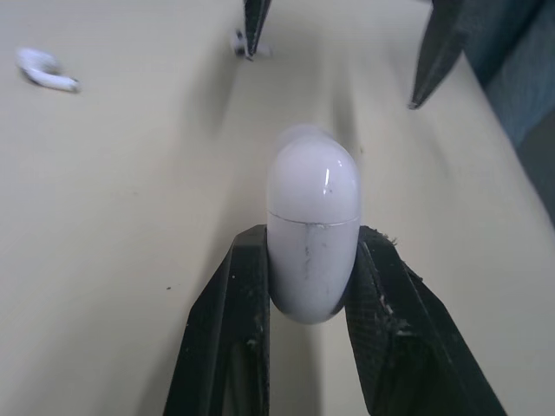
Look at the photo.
### Along the viewing direction, how far away is the earbud case at (x=312, y=235)?
69 mm

### depth from camera for the surface at (x=257, y=32)
142 mm

### distance camera the surface at (x=355, y=253)
75 mm

### How far away does the surface at (x=232, y=214) sit from the point where this was shot?
149 mm

### What depth would a depth sensor at the camera report for the surface at (x=384, y=316)?
62 mm

### How far apart are the earbud case at (x=312, y=235) and the surface at (x=355, y=253) in real space, point to point?
13 mm

### How far from the surface at (x=232, y=214) is the surface at (x=345, y=131)?
89 mm

